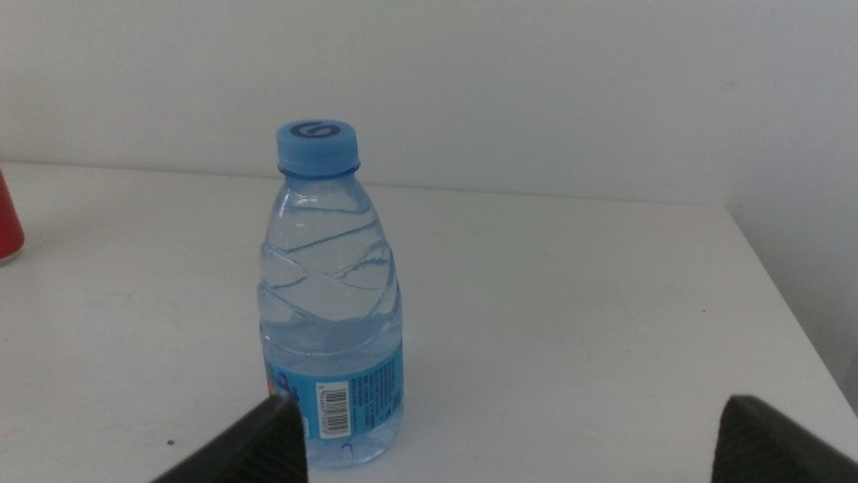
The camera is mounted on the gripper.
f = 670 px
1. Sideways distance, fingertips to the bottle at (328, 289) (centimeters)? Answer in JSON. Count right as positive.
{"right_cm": -7.0}
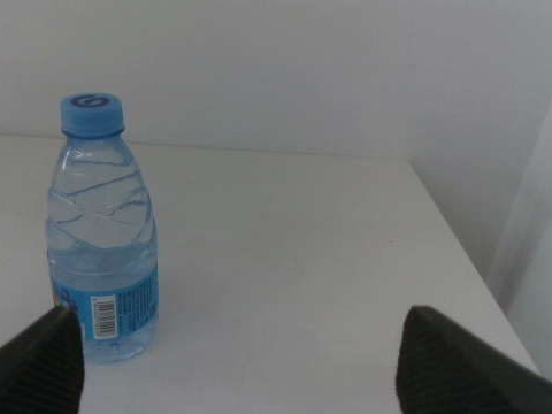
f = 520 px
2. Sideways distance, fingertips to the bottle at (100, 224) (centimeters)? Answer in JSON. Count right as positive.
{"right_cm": -7.0}
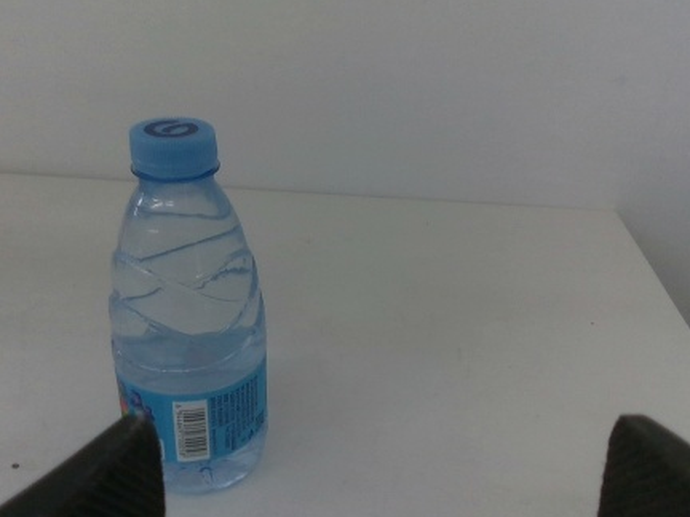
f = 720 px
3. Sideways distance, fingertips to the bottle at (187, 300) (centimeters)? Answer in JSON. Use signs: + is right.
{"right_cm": -7.0}
